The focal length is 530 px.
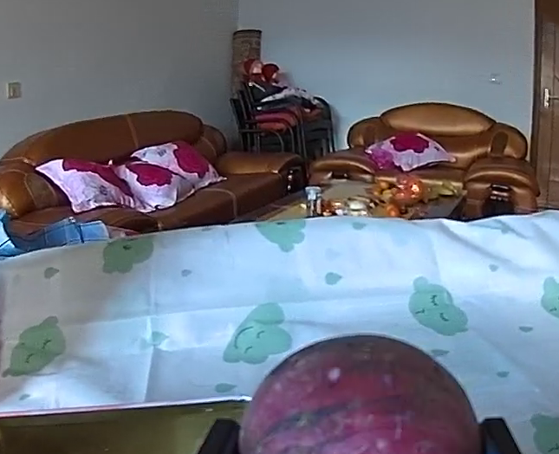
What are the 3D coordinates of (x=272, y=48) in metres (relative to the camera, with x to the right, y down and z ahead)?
(-0.098, -1.622, 4.623)

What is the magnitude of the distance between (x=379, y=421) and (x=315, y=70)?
4.643 meters

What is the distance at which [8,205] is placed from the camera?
226.9 cm

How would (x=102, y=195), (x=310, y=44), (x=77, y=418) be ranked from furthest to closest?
(x=310, y=44)
(x=102, y=195)
(x=77, y=418)

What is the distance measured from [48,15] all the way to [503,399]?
3.234 m

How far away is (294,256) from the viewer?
0.441m

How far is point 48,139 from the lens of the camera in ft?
8.721

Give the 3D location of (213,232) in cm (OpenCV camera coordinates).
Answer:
(-5.7, 0.4, 45.6)

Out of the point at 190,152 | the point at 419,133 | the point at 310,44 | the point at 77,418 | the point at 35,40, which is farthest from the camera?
the point at 310,44

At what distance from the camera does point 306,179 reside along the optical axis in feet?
12.480

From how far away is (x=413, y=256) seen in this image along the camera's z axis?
445mm

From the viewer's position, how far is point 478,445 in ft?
0.314

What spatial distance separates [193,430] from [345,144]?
4.369 metres

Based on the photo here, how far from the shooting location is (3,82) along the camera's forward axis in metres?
2.557

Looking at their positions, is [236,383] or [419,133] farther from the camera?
[419,133]

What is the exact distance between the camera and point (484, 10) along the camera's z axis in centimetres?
384.5

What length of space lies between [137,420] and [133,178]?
2573 mm

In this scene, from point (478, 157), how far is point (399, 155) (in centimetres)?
60.3

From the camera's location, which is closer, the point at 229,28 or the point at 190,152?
the point at 190,152

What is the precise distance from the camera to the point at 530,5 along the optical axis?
12.098ft

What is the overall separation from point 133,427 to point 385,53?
4.399 m

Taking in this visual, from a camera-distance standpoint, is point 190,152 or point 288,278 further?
point 190,152

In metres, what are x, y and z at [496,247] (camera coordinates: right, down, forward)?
(0.195, 0.016, 0.451)
